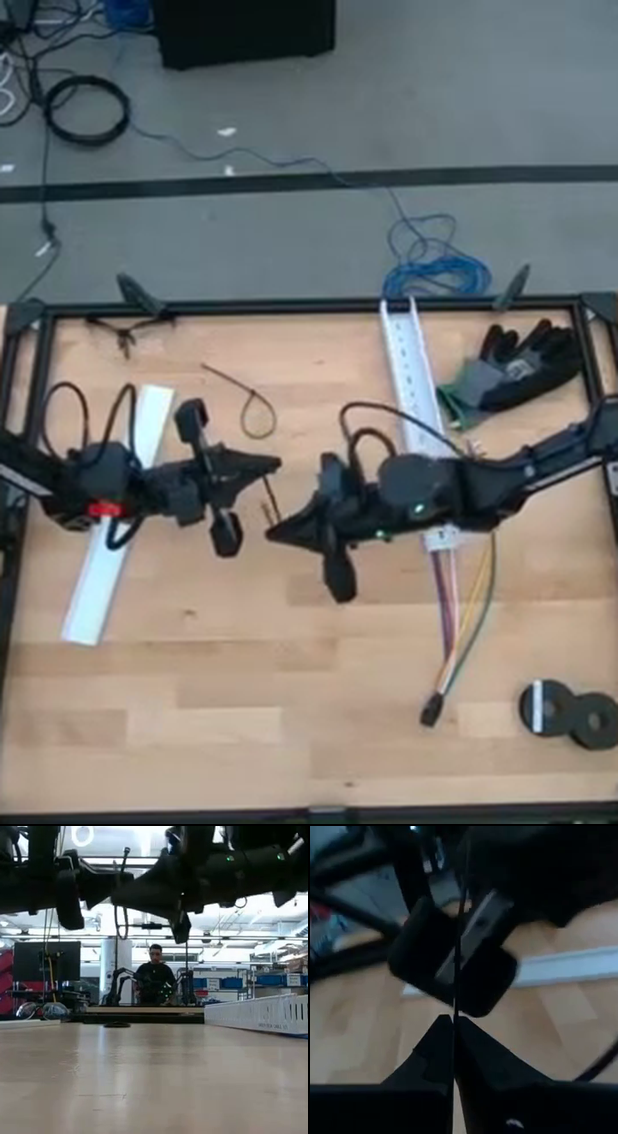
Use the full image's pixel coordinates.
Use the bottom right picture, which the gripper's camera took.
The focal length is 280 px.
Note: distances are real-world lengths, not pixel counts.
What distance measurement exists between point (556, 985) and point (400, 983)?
22.7 centimetres

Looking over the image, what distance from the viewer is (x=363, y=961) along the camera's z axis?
489 mm

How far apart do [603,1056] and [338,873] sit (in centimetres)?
69.9

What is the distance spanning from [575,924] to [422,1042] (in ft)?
1.37

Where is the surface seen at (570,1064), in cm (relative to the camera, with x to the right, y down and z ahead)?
(9.5, 7.7, 27.0)

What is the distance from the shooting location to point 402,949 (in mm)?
141

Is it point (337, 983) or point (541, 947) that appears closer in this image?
point (541, 947)

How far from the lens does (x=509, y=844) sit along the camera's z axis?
0.11 metres

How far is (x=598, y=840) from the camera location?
90 millimetres

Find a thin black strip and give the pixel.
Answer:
(457, 954)

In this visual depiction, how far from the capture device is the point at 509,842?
112 millimetres

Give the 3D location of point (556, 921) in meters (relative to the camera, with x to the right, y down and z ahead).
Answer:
(0.040, -0.026, 0.131)

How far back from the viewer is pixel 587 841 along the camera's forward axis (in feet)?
0.30

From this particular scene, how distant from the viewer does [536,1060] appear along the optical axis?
280mm

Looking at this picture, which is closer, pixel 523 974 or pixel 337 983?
pixel 523 974

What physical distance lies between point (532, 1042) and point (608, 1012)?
0.274 ft

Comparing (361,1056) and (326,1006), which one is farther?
(326,1006)

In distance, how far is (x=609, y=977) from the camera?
1.132 ft
